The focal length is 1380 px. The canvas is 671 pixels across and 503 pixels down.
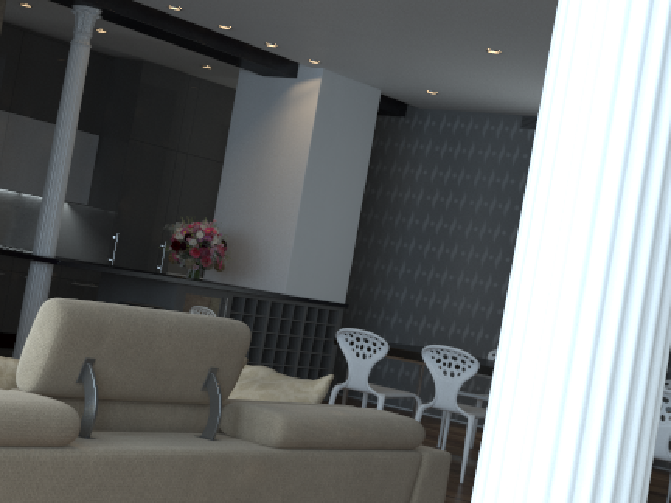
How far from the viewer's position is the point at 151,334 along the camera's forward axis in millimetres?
3803

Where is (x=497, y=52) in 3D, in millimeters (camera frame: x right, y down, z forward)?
(1193, -1469, 10130)

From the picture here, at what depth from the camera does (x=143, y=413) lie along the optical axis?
3.96m

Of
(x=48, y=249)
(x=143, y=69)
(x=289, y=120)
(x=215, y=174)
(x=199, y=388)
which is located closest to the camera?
(x=199, y=388)

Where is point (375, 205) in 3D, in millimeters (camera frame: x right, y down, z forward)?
(403, -468, 14072)

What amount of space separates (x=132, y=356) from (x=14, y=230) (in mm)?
10238

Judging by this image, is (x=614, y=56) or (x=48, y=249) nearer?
(x=614, y=56)

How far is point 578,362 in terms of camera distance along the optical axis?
136 centimetres

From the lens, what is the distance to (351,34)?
34.4 feet

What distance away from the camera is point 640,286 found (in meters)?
1.37

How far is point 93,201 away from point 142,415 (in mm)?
10140

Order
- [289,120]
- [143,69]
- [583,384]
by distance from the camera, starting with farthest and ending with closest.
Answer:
[143,69] → [289,120] → [583,384]

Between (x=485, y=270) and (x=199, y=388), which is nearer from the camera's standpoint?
(x=199, y=388)

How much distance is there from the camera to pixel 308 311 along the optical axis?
12868 millimetres

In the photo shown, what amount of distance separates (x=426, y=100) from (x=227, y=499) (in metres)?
9.67

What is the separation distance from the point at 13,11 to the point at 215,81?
113 inches

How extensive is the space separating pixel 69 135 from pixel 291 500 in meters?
6.94

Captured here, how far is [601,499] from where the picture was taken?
1.36 m

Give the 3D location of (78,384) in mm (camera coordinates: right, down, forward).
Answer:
(-684, 353, 3660)

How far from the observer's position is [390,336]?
45.2ft

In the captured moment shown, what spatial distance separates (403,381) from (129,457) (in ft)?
33.3

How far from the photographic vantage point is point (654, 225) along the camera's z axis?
4.49 feet
